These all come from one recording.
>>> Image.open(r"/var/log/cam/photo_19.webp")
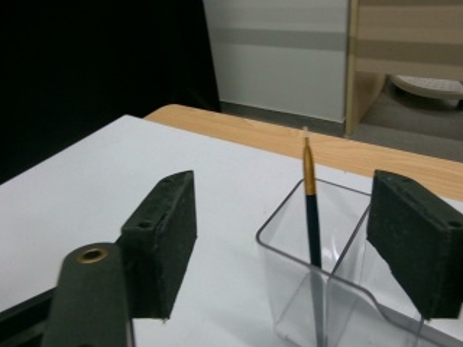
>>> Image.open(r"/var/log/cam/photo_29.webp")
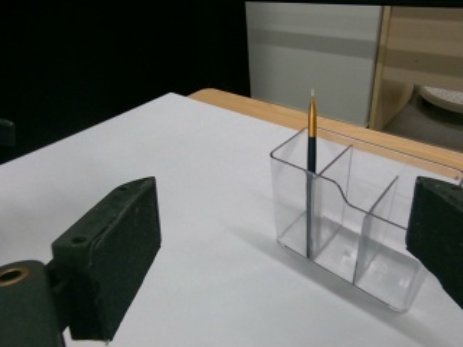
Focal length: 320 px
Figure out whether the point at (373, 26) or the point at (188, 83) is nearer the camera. point at (373, 26)
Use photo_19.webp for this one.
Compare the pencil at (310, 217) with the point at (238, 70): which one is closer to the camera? pencil at (310, 217)
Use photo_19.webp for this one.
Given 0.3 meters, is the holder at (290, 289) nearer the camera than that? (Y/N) Y.
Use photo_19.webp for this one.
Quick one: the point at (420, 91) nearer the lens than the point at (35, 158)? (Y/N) N.
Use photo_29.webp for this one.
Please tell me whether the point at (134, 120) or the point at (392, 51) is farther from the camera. point at (392, 51)
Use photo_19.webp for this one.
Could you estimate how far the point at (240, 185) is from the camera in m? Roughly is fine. 0.4
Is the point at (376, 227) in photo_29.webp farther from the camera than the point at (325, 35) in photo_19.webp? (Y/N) N.
